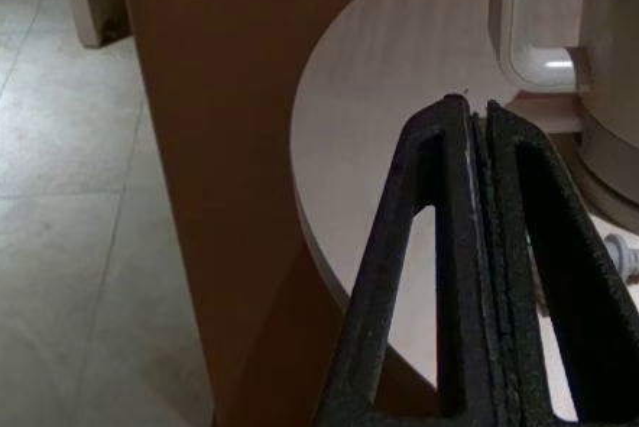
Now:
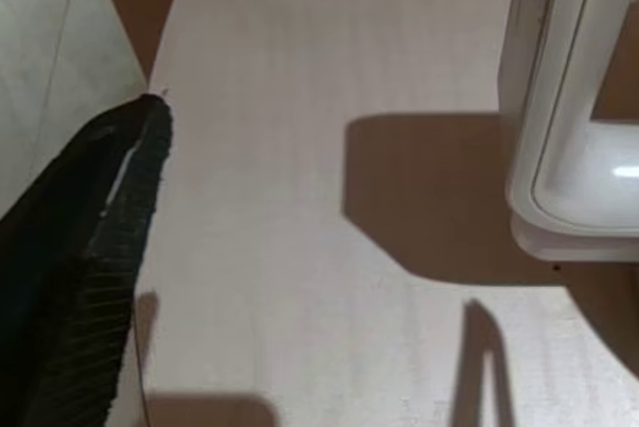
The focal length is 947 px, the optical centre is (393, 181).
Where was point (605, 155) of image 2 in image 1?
[541, 57]
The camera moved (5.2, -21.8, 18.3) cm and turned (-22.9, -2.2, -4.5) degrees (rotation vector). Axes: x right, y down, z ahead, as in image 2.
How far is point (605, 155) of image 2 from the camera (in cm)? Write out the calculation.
In image 1: (541, 57)
Lens distortion: small
Corrected for the turn = (541, 57) rotated by (22.9, 2.2, 4.5) degrees = (631, -359)
Parallax in y = -359 - 155 = -514 px
Pixels from centre = -359 - 181 = -540 px
Depth = (focal length · move down - pixels from centre · move ahead) / parallax = (947 · (-21.8) - (-540) · 18.3) / (-514) = (-20644.6 - (-9882)) / (-514) = -10762.6 / (-514) = 20.9 cm
